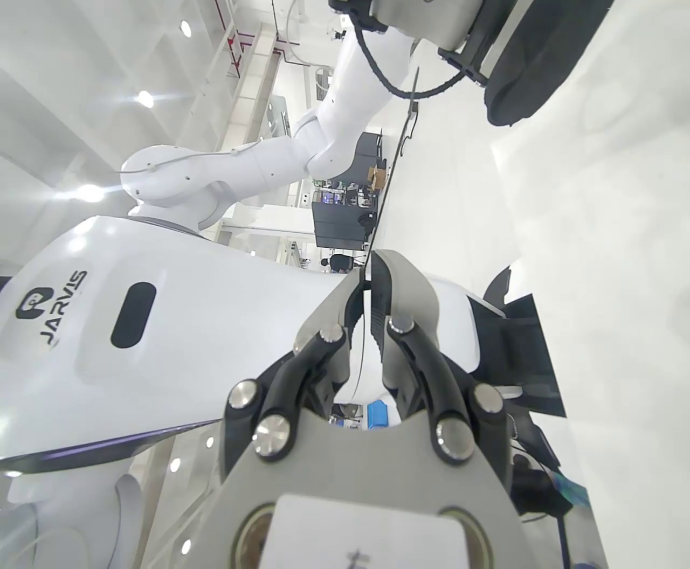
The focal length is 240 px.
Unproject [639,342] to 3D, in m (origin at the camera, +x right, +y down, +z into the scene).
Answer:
(0.233, 0.065, 0.205)

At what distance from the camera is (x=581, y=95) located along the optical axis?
0.27m

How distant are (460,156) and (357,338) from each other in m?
2.06

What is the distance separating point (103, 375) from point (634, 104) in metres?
0.56

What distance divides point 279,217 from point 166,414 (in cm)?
580.1

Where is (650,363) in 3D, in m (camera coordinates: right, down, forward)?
(0.233, 0.080, 0.196)

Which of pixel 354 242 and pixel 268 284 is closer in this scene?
pixel 268 284

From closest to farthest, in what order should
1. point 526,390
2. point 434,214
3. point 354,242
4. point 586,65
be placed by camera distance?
point 586,65 < point 526,390 < point 434,214 < point 354,242

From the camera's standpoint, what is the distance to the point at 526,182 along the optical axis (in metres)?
0.34

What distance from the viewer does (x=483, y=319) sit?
661 mm

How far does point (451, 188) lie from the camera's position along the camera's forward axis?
6.786 ft

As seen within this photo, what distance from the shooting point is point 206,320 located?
0.28 meters

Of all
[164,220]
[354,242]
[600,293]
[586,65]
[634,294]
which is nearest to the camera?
[634,294]

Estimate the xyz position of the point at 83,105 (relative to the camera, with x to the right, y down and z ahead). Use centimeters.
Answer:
(-365.8, -208.4, 308.9)

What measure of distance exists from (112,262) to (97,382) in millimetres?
122

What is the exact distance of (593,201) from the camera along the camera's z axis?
250 mm

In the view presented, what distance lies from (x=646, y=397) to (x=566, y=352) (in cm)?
7.0

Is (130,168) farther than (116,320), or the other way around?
(130,168)

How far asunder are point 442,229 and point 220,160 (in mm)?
2045

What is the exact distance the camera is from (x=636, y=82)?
219 mm

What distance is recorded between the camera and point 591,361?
0.24m

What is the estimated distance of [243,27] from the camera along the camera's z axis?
594.6 cm

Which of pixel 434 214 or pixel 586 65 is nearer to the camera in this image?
pixel 586 65
